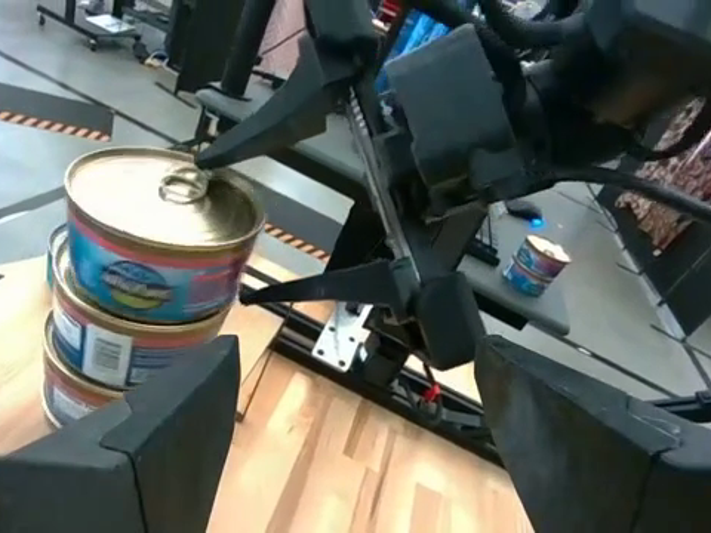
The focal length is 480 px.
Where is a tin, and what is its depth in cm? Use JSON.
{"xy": [116, 348], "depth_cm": 20.4}
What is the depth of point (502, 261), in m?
0.93
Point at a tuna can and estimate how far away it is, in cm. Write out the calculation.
Location: (166, 216)
Edges: (70, 235), (256, 235)
Span in the image = 256 - 70 = 186 px
Actual span ~ 7.4 cm
Depth = focal length * actual span / span in the image = 480 * 7.4 / 186 = 19.1 cm
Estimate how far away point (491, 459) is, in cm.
59.3
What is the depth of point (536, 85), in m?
0.21
